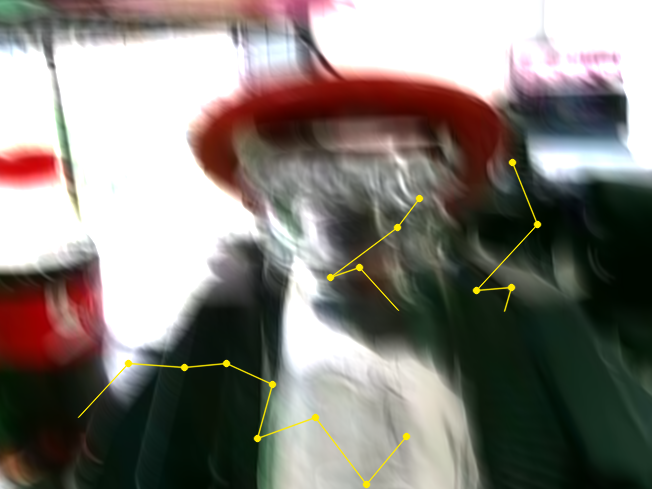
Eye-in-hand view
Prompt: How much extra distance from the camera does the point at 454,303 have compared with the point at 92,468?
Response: 0.033 m

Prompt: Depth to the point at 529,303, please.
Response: 0.082 m

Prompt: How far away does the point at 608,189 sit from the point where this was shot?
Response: 0.156 m

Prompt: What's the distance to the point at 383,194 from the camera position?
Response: 0.089 m

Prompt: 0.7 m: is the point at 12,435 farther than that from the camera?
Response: nope

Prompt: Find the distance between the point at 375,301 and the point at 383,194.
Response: 0.015 m

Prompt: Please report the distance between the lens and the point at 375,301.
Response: 0.093 m

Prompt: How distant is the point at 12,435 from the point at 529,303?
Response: 0.293 m

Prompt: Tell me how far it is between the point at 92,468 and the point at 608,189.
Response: 0.133 m

